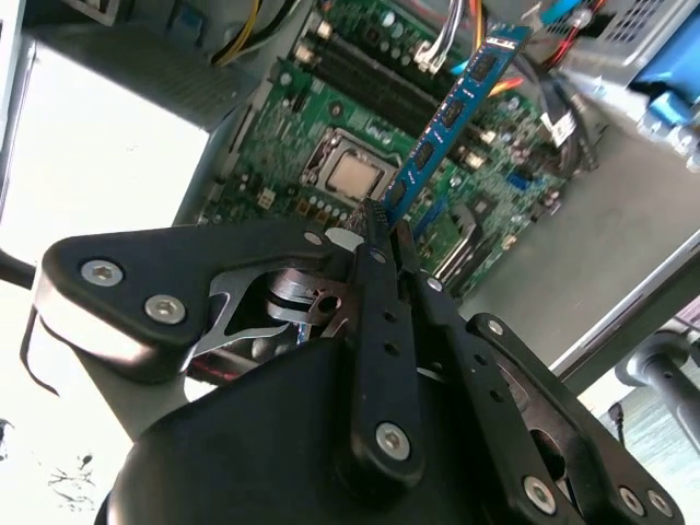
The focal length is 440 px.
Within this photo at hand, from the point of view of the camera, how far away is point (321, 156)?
344mm

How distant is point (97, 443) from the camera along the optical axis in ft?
0.229

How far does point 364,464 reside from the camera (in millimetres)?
61

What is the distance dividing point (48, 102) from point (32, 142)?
2.3cm

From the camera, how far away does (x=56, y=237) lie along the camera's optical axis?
0.223 m

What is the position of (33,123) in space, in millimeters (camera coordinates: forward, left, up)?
(193, 142, 61)

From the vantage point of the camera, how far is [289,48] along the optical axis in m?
0.316

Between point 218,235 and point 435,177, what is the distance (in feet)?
0.932

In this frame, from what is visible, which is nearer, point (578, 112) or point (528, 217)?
point (578, 112)

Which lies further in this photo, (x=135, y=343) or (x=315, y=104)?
(x=315, y=104)

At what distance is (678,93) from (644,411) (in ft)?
1.550

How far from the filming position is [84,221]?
219 mm

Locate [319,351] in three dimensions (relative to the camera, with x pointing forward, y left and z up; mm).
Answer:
(88, 6, -19)

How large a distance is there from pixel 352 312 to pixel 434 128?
3.71 inches

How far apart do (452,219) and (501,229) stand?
70 mm

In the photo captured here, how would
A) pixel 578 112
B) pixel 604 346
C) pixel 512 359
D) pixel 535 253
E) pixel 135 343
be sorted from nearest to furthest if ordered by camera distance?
pixel 135 343 < pixel 512 359 < pixel 604 346 < pixel 578 112 < pixel 535 253

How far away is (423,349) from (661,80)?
183mm

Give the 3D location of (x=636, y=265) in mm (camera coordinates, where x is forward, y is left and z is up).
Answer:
(273, -183, -4)

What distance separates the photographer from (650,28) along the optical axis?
7.92 inches

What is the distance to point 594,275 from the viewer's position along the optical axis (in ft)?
0.978

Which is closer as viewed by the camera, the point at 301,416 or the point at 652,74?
the point at 301,416

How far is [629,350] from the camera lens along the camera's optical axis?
249mm

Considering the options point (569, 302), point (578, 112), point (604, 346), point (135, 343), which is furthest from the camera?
point (569, 302)
